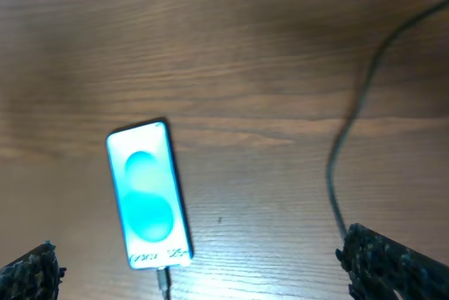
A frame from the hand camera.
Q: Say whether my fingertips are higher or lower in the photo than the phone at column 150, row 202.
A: The fingertips are lower in the photo.
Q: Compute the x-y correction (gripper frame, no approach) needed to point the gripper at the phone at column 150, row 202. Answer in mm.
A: Move the gripper 44 millimeters to the left and 106 millimeters down.
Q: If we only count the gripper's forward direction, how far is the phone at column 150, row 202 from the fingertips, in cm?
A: That'd be 19.2 centimeters.
